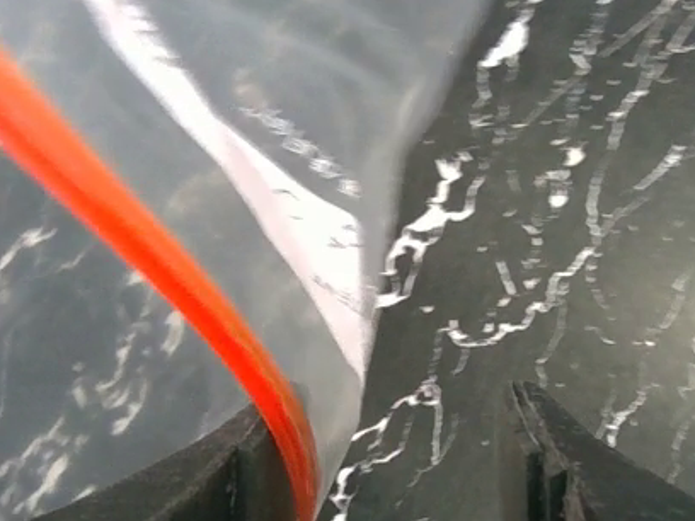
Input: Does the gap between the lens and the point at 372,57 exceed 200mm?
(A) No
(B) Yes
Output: (B) Yes
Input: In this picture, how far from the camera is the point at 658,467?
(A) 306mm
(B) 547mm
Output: (A) 306mm
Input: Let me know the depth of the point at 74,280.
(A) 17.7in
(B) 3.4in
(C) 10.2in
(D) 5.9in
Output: (A) 17.7in
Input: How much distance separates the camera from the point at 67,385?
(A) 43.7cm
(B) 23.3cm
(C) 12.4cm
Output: (A) 43.7cm
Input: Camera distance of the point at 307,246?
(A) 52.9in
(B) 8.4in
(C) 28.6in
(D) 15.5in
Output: (D) 15.5in
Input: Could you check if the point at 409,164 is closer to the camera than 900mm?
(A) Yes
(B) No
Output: (A) Yes
